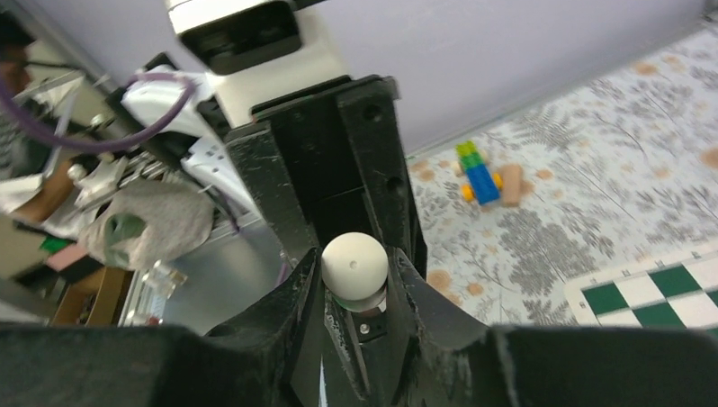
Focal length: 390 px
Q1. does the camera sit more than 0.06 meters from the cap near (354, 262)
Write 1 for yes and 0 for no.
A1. 1

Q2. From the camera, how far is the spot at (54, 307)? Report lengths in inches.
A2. 81.5 inches

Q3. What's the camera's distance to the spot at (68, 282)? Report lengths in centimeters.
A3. 213.1 centimeters

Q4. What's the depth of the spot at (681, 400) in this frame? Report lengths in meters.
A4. 0.029 meters

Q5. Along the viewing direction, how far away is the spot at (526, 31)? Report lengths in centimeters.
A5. 70.2 centimeters

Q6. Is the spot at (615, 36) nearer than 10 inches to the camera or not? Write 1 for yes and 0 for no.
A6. 0

